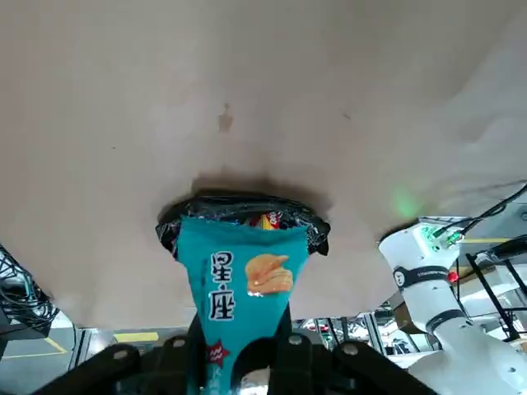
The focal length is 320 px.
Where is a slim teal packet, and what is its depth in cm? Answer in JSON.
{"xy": [244, 267], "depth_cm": 13.2}
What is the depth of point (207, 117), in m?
0.508
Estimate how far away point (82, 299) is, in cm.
99.0
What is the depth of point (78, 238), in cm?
73.0
